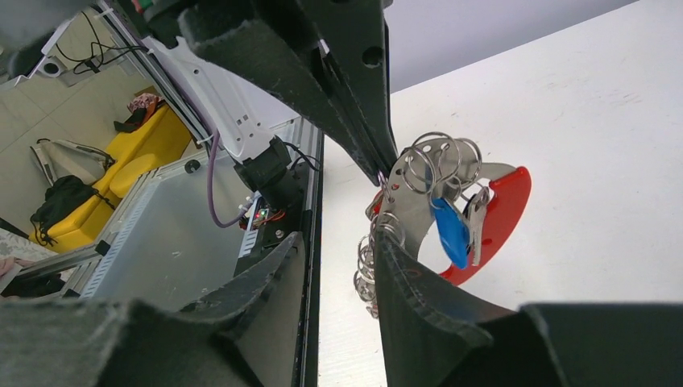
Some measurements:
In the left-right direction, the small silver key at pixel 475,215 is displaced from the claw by 2.8 inches to the right.
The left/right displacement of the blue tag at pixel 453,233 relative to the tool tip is 2.3 inches to the right.
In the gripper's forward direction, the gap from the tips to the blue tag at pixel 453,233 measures 0.6 inches.
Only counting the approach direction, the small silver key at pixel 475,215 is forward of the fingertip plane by 1.0 inches.
